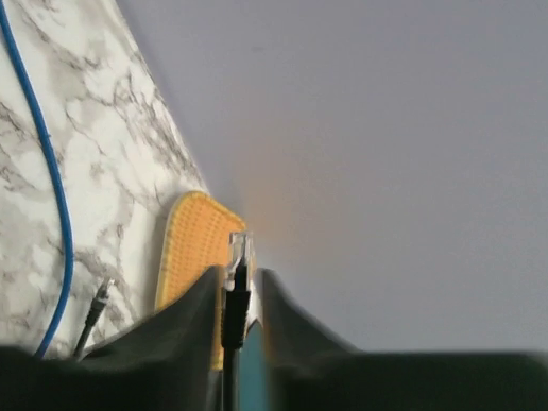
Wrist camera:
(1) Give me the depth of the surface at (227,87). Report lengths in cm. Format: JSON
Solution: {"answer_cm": 44.4}
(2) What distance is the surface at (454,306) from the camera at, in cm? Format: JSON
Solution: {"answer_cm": 58.0}
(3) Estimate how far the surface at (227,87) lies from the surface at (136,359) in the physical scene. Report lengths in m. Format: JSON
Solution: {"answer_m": 0.405}
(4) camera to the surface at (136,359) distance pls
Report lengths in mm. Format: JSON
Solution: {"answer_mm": 69}
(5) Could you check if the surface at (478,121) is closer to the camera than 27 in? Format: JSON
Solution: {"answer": true}
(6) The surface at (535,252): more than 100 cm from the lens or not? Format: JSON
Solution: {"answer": false}
